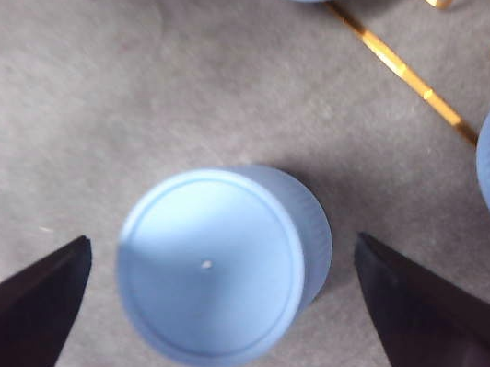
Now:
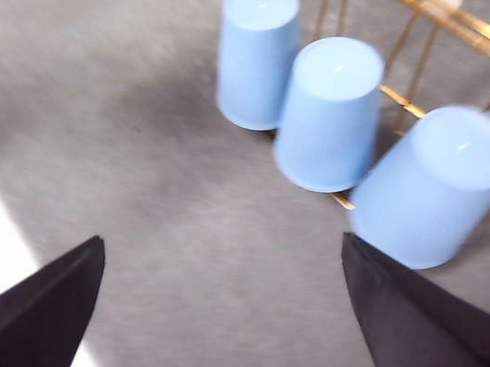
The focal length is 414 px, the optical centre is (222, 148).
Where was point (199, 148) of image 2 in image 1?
[197, 27]
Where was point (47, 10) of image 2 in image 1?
out of view
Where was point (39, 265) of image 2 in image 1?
out of view
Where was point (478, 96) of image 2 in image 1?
out of view
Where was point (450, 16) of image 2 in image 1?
out of view
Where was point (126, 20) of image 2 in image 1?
out of view
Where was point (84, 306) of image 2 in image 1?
on the gripper
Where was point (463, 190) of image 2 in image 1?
out of view
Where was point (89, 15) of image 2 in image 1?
out of view
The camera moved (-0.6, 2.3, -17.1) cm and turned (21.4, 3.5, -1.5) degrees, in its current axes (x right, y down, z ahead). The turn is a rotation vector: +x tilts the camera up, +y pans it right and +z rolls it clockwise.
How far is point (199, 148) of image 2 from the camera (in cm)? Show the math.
In image 1: (197, 27)
Lens distortion: small
With the camera's turn undone = (197, 27) rotated by (-21.4, -3.5, 1.5) degrees = (174, 184)
Parallax in y = 184 − 148 = 36 px
Pixels from centre = 184 − 148 = 36 px
Depth = (focal length × move down − pixels from centre × move ahead) ÷ parallax = (414 × 2.3 − 36 × (-17.1)) ÷ 36 = (952.2 − (-615.6)) ÷ 36 = 1567.8 ÷ 36 = 43.5 cm
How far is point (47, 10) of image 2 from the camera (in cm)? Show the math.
In image 1: out of view, so can't triangulate
Depth by eye ≈ 56.8 cm
